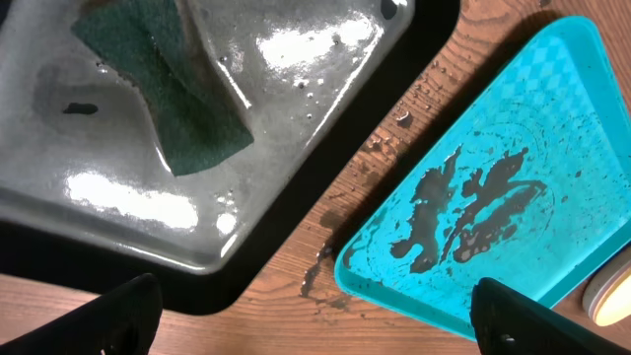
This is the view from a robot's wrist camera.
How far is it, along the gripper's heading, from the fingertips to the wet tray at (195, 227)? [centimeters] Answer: 12.4 centimeters
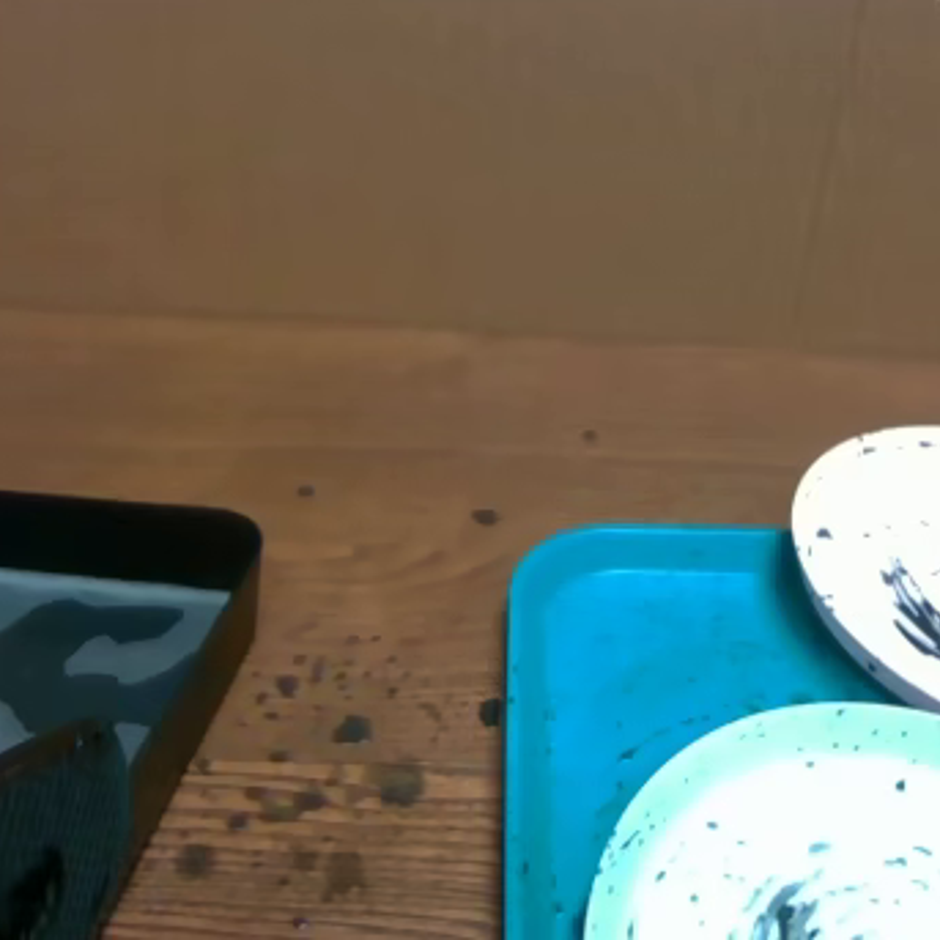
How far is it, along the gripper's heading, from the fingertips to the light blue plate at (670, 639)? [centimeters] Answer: 21.2 centimeters
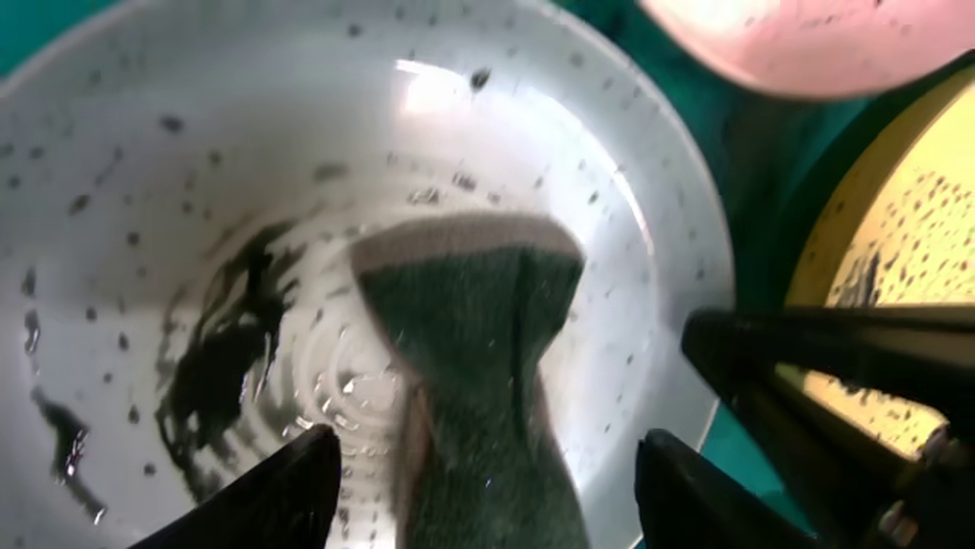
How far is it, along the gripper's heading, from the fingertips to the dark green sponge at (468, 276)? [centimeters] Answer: 2.4 centimeters
